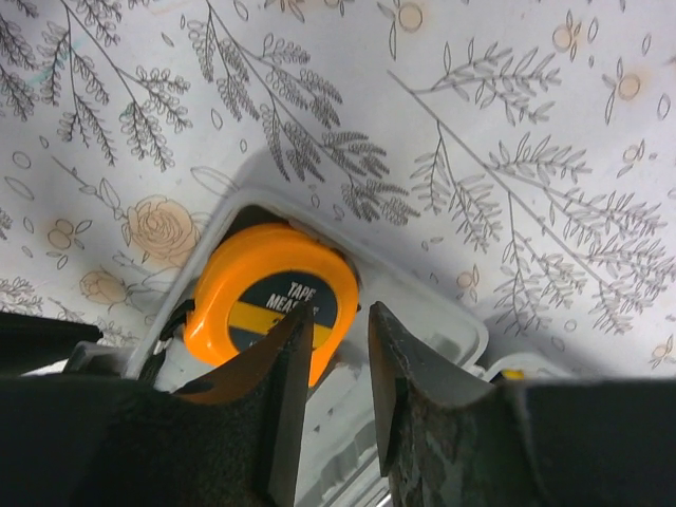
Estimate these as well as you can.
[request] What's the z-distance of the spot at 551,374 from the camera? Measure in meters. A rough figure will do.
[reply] 0.18 m
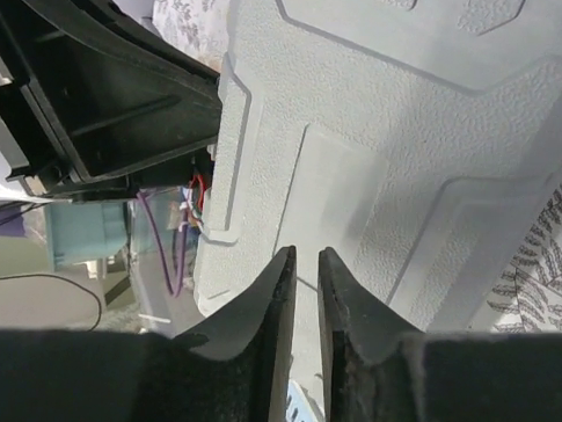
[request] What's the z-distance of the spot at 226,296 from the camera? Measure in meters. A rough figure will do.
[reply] 0.22 m
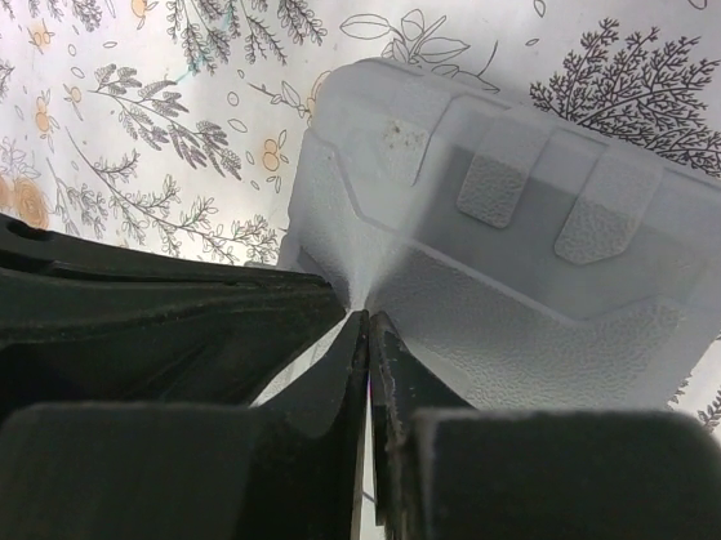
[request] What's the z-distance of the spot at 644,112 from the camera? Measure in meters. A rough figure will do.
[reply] 0.14 m
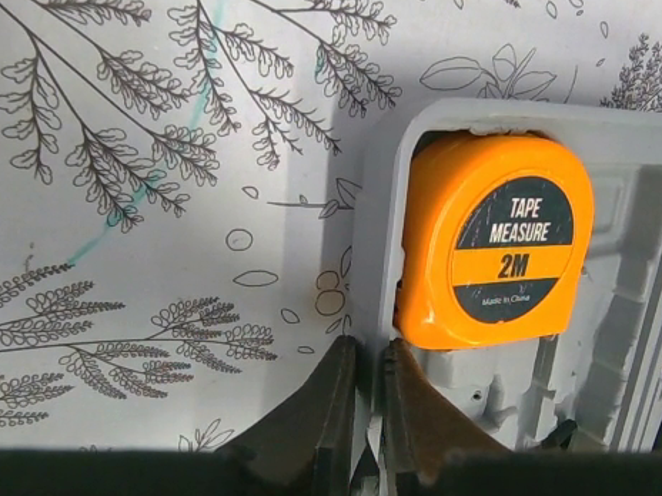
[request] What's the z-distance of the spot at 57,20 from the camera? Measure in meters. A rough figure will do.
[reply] 0.11 m
